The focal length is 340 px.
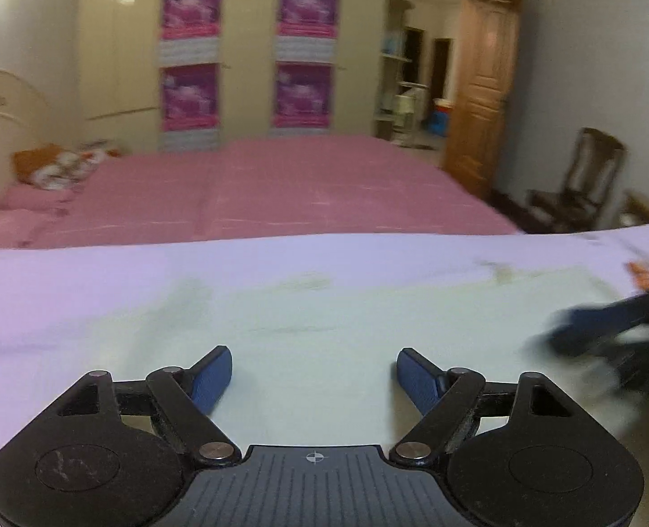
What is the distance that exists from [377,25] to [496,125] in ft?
4.18

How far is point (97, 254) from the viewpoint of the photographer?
22.7 cm

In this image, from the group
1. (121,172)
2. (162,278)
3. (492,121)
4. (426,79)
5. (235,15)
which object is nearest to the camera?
(162,278)

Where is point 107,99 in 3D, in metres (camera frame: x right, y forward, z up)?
(-1.377, 1.667, 1.066)

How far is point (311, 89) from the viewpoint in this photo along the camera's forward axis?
2058mm

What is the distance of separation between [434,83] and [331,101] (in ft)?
10.89

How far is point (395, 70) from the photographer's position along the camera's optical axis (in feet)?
7.96

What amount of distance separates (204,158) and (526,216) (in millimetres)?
2366

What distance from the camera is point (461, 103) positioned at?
9.477 ft

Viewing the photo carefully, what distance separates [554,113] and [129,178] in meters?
2.87

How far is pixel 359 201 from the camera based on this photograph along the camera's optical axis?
3.528 ft

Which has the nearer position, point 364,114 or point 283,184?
point 283,184

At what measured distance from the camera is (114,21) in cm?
139.7

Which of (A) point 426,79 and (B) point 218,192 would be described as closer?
(B) point 218,192

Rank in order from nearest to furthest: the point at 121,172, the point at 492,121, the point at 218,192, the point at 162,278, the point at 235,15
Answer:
the point at 162,278, the point at 218,192, the point at 121,172, the point at 235,15, the point at 492,121

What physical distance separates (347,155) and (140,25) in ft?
5.14

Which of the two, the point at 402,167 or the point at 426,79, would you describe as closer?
the point at 402,167

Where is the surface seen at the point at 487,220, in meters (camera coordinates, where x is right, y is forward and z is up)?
(0.539, 1.032, 0.145)

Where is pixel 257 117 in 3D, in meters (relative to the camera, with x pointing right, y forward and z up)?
(-0.431, 2.059, 0.960)

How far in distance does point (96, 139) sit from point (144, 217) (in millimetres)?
1401

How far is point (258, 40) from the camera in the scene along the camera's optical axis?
177.6 cm

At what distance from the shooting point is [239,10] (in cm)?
162.1

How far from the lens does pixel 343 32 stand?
1883 millimetres
